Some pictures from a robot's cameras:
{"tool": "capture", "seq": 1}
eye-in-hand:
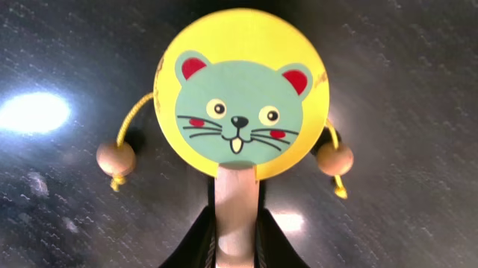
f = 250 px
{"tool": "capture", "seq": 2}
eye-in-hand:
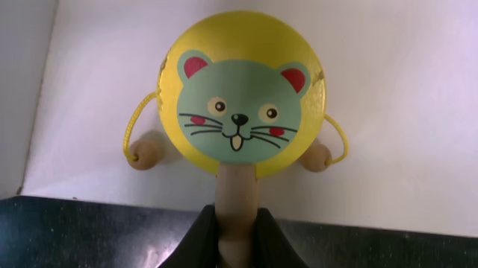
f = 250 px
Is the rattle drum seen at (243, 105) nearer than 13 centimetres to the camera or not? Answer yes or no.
Yes.
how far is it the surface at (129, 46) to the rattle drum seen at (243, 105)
6.5 centimetres.
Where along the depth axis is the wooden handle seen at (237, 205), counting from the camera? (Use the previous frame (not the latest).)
8.1 centimetres.
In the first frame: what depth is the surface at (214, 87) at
7.1 centimetres.
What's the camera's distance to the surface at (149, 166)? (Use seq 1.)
9.6 centimetres.
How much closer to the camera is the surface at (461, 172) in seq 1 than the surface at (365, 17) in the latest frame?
2.0 centimetres.
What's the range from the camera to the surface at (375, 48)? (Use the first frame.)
7.6 centimetres.
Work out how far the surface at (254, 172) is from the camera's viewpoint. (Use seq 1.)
8.0 centimetres.
